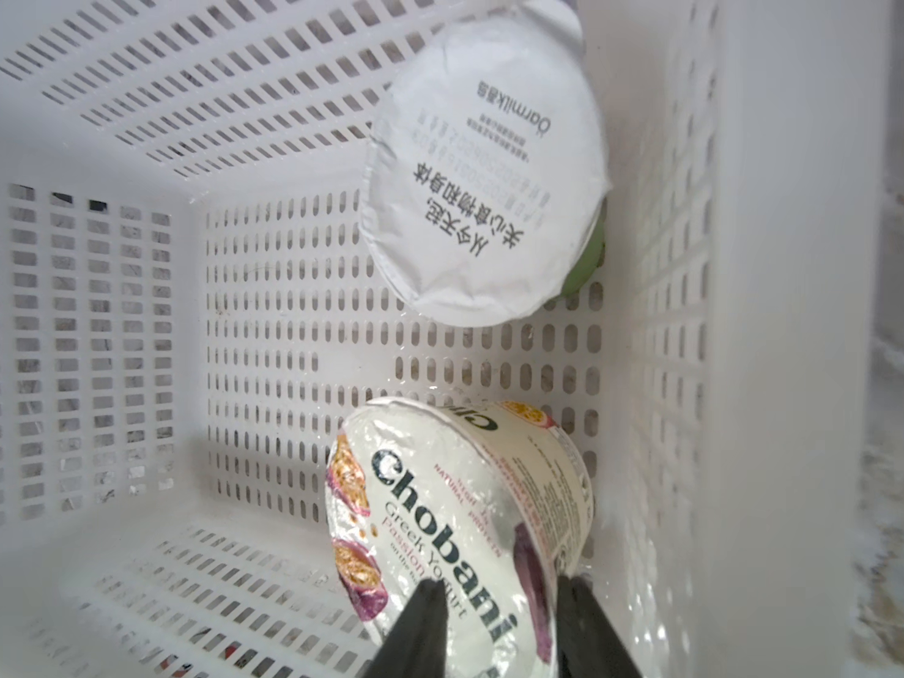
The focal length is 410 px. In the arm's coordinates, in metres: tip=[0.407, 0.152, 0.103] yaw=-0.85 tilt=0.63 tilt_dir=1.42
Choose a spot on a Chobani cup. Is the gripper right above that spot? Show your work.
Chobani cup: at (457, 490)
Spot straight below the gripper: (525, 577)
Offset right in the picture ≈ -0.020 m
Offset up in the picture ≈ 0.019 m
Picture right, in the arm's axes = (cos(yaw), sin(yaw)) = (cos(-0.85), sin(-0.85)) = (0.660, -0.751)
Picture up, in the arm's axes = (-sin(yaw), cos(yaw)) = (0.751, 0.660)
Move = offset right * picture right + offset up * picture up = -0.020 * (0.660, -0.751) + 0.019 * (0.751, 0.660) = (0.001, 0.028) m
New position = tip + move = (0.407, 0.152) + (0.001, 0.028) = (0.408, 0.180) m
Length of the move = sqrt(0.001^2 + 0.028^2) = 0.028 m
Lined up (within 0.02 m)? 0.028 >= 0.02, so no
